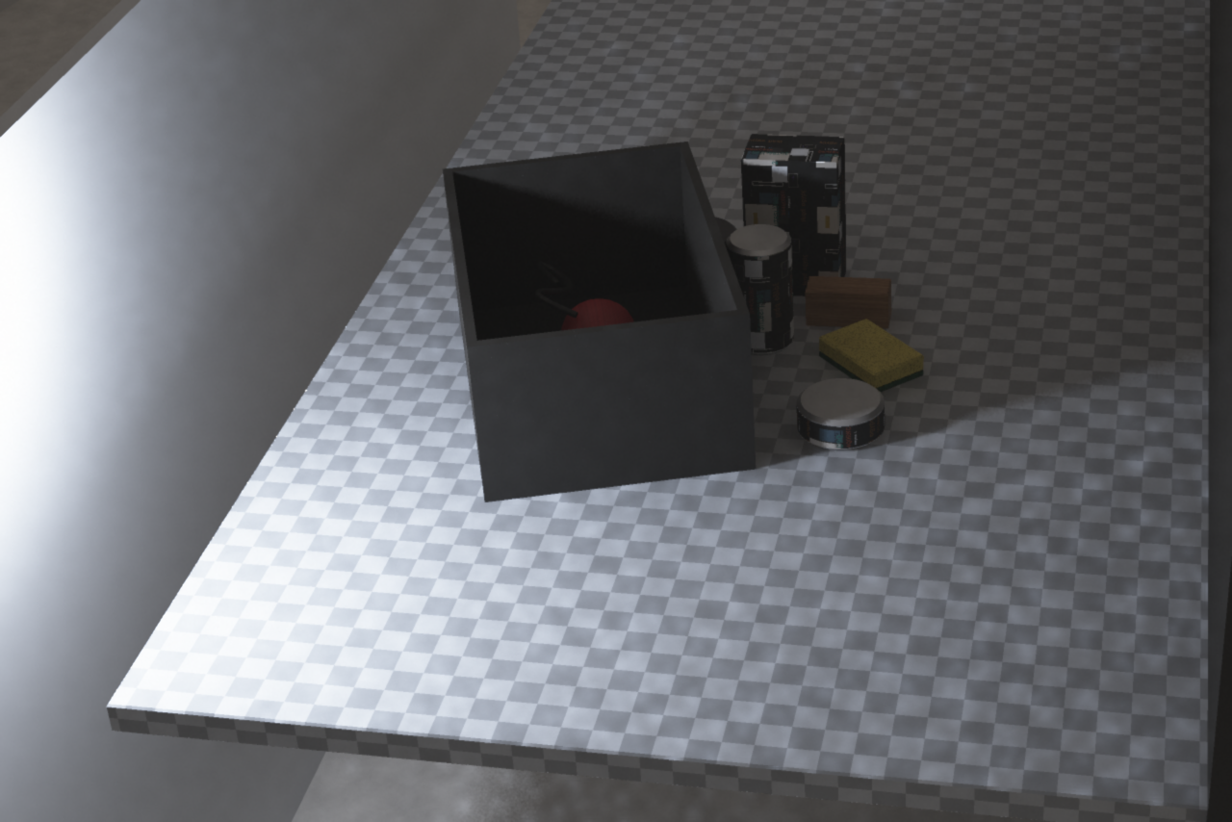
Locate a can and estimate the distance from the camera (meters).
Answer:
(765, 284), 2.312 meters

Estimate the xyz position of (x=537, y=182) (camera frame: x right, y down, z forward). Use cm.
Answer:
(-8.2, -24.0, 240.6)

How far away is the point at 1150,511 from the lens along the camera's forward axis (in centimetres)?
207.9

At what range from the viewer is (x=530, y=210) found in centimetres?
242.2

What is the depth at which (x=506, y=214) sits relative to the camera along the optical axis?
242.0cm

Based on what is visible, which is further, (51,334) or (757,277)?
(757,277)

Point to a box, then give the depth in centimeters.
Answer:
(799, 198), 240.0 centimeters

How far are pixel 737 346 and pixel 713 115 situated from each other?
824 millimetres

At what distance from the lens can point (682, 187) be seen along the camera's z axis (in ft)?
7.946

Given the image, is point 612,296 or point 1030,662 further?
point 612,296

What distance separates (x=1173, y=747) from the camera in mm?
1803

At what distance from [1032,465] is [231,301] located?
91.2 cm

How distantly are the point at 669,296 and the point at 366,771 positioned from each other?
2.624ft

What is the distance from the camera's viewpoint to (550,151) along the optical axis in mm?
2812

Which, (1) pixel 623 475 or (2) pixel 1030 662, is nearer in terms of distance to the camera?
(2) pixel 1030 662

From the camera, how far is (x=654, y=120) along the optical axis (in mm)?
2869

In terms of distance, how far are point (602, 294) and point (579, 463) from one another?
37.6 centimetres

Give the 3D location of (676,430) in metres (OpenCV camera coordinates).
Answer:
(0.056, 0.019, 2.147)

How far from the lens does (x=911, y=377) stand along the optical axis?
229.7 centimetres
